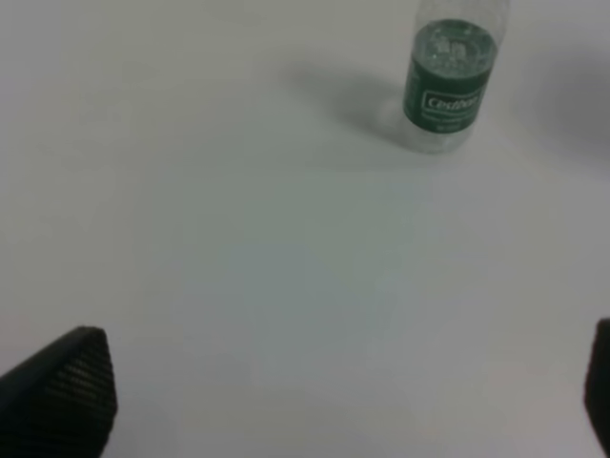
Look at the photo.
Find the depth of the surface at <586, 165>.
Approximately 43.7 cm.
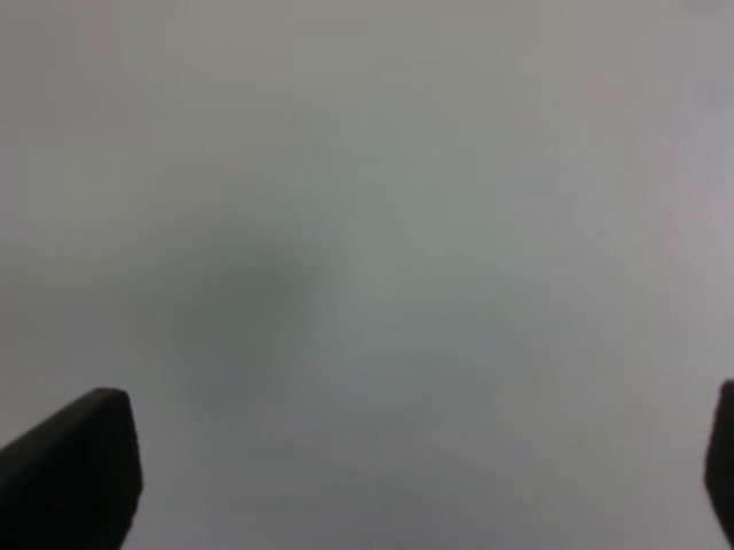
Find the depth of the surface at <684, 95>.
Approximately 20.7 cm.
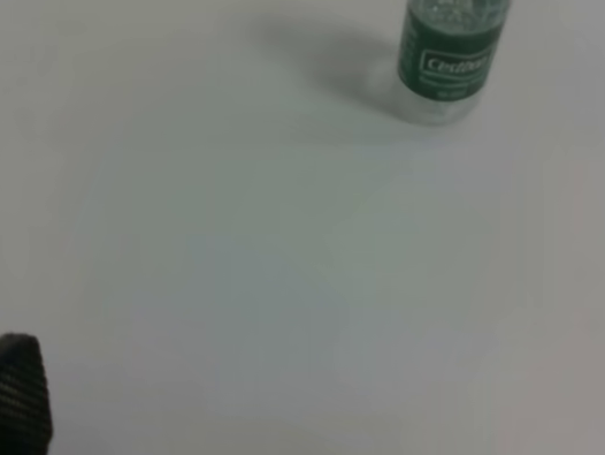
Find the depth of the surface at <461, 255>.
Approximately 39.2 cm.
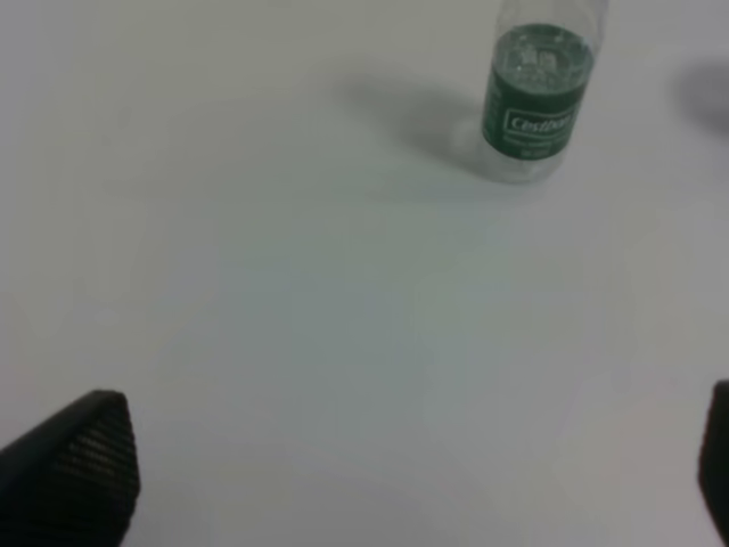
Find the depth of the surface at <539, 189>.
Approximately 44.2 cm.
